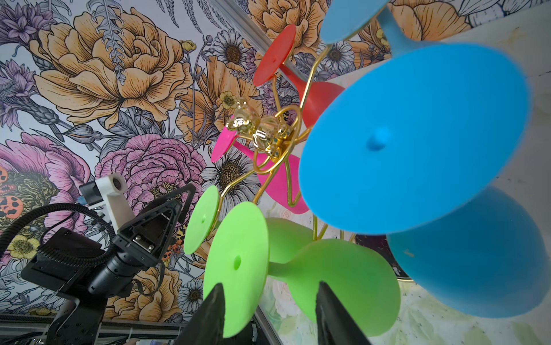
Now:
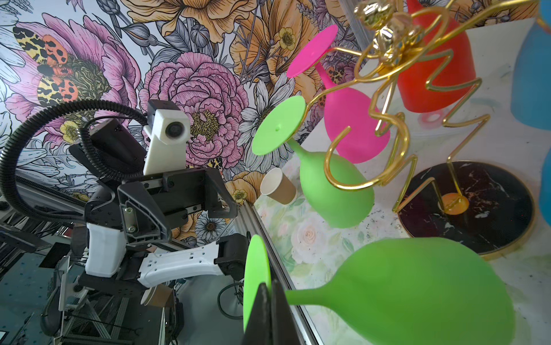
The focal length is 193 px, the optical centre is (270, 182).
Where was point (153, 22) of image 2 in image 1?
[95, 120]
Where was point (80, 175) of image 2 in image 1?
[35, 288]
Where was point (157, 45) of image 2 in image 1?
[102, 139]
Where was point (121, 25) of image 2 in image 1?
[62, 131]
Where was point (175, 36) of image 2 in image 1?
[120, 126]
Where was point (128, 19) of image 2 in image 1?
[69, 124]
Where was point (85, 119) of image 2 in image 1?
[34, 228]
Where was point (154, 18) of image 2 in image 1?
[95, 116]
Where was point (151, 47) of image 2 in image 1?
[96, 141]
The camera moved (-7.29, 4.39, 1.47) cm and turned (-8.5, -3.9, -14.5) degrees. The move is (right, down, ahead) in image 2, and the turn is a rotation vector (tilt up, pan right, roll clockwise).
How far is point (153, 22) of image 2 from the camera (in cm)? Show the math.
Match in image 1: (95, 120)
Lens distortion: small, but non-square pixels can throw off triangulation
Depth by eye ≈ 49.9 cm
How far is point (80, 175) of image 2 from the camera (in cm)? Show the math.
Match in image 1: (35, 288)
Lens distortion: small, but non-square pixels can throw off triangulation
Depth by eye ≈ 57.7 cm
